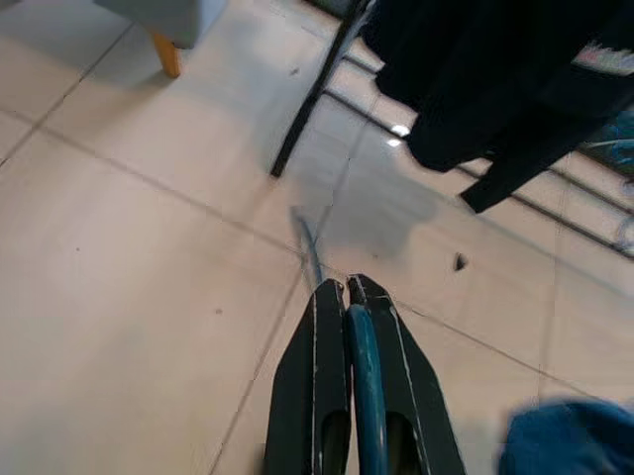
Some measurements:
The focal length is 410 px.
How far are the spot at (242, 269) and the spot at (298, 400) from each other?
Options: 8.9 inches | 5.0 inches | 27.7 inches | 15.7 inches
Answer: 27.7 inches
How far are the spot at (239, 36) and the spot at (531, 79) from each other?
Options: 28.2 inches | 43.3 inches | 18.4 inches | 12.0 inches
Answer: 28.2 inches
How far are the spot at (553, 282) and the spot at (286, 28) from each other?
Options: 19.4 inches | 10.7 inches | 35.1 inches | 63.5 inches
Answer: 35.1 inches
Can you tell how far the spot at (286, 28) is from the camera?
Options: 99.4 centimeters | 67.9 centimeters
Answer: 99.4 centimeters
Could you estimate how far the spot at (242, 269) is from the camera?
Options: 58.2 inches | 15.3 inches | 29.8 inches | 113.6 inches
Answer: 29.8 inches
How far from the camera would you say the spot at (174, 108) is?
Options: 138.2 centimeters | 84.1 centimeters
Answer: 84.1 centimeters
